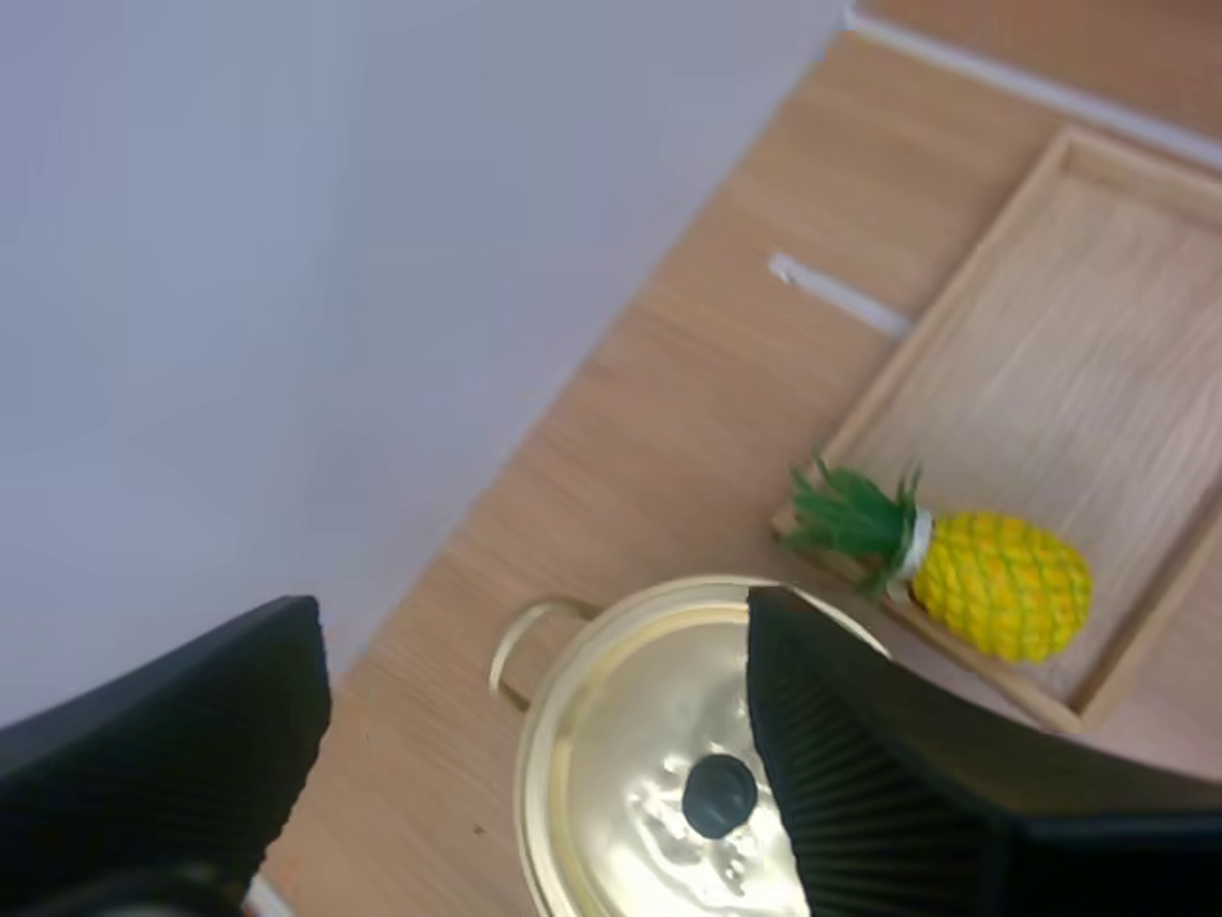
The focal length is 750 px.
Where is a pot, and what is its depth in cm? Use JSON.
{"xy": [646, 816], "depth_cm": 29.3}
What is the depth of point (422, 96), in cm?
24.1
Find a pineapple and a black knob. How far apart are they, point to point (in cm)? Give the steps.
Pineapple: at (1007, 587), depth ≈ 29.0 cm
Black knob: at (718, 793), depth ≈ 26.6 cm
Difference in the image plane ≈ 13.6 cm
Depth difference = 29.0 - 26.6 = 2.4 cm
Total distance = sqrt(difference in the image plane^2 + depth difference^2) = sqrt(13.6^2 + 2.4^2) = 13.8 cm
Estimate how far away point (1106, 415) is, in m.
0.35
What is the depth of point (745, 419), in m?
0.40
